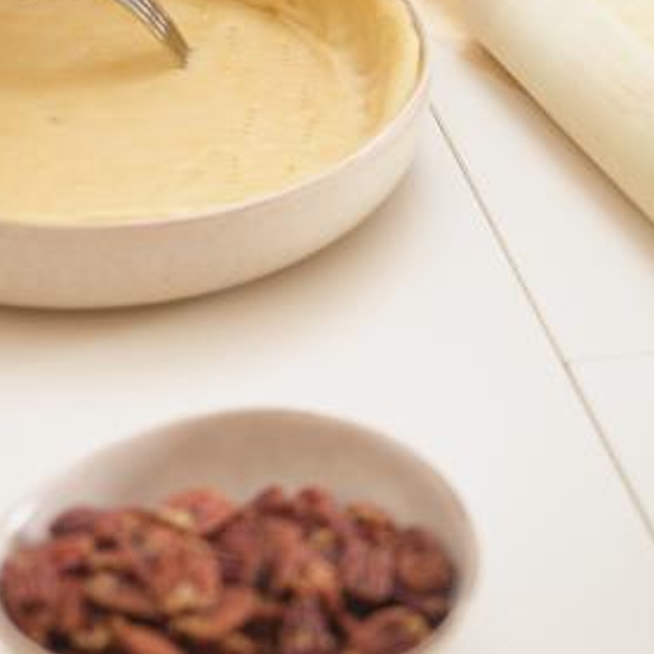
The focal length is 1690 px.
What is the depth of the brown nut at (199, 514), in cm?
63.2
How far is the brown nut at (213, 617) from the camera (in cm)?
58.4
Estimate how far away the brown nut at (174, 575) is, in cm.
59.5
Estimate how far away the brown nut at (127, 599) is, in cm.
59.1
